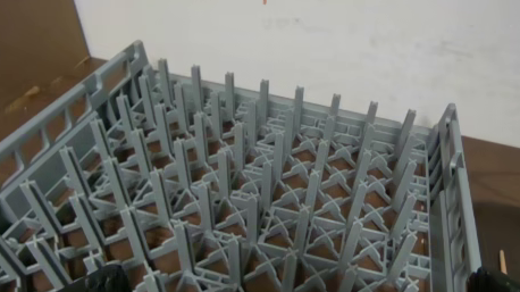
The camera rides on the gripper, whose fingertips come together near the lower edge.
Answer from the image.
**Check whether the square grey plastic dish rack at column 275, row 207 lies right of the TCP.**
Nope

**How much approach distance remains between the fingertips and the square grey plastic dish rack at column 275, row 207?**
31.1 centimetres

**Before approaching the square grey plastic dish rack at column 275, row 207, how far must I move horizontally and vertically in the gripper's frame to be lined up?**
Left by 2.4 centimetres / down by 18.3 centimetres

